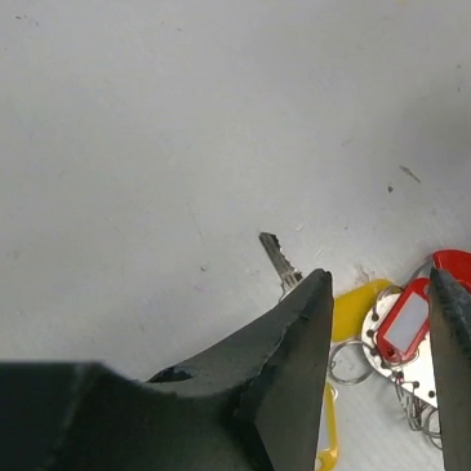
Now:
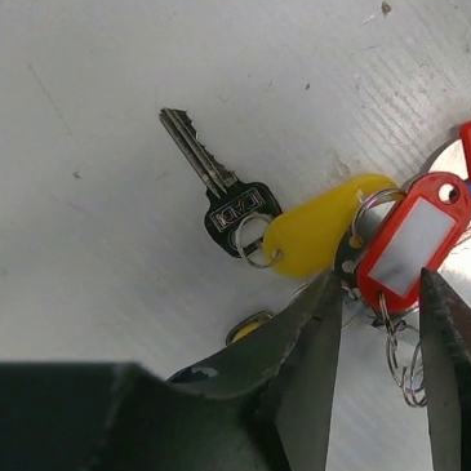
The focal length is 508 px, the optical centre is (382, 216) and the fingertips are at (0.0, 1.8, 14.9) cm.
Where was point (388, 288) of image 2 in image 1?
[396, 347]
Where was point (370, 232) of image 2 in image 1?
[383, 312]
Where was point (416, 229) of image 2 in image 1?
[411, 310]
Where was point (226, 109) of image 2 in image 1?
[298, 236]
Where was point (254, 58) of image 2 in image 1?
[317, 210]
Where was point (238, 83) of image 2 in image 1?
[306, 222]
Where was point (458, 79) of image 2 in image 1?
[429, 229]
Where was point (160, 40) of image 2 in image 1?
[265, 196]
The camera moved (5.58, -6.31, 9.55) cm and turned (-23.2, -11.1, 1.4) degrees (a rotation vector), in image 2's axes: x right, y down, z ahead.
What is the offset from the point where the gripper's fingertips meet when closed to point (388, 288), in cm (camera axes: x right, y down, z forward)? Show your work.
Same point in image 1: (396, 347)
Lens distortion: small
With the camera's turn undone = (396, 347) rotated by (23.2, 11.1, -1.4) degrees = (497, 136)
Shift in y = 136 - 288 = -152 px
Pixels from centre = 136 - 216 = -80 px
Depth = (focal length * move down - pixels from centre * move ahead) / shift = (508 * (-6.31) - (-80) * 9.55) / (-152) = (-3205.48 - (-764)) / (-152) = -2441.48 / (-152) = 16.1 cm
Right of the camera = (x - centre x) * depth / focal length = (388 - 382) * 16.1 / 508 = 0.2 cm
Down from the camera = (y - centre y) * depth / focal length = (288 - 216) * 16.1 / 508 = 2.3 cm
Offset = (right, down, depth) - fingertips = (0.2, 2.3, 16.1) - (0.0, 1.8, 14.9) = (0.2, 0.5, 1.2) cm
Between the fingers? maybe
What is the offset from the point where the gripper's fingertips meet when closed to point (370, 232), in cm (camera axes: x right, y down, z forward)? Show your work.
Same point in image 1: (383, 312)
Lens distortion: small
With the camera's turn undone = (383, 312) rotated by (23.2, 11.1, -1.4) degrees = (484, 101)
Shift in y = 101 - 232 = -131 px
Pixels from centre = 101 - 216 = -115 px
Depth = (focal length * move down - pixels from centre * move ahead) / shift = (508 * (-6.31) - (-115) * 9.55) / (-131) = (-3205.48 - (-1098.25)) / (-131) = -2107.23 / (-131) = 16.1 cm
Right of the camera = (x - centre x) * depth / focal length = (370 - 382) * 16.1 / 508 = -0.4 cm
Down from the camera = (y - centre y) * depth / focal length = (232 - 216) * 16.1 / 508 = 0.5 cm
Offset = (right, down, depth) - fingertips = (-0.4, 0.5, 16.1) - (0.0, 1.8, 14.9) = (-0.4, -1.3, 1.2) cm
Between the fingers? no
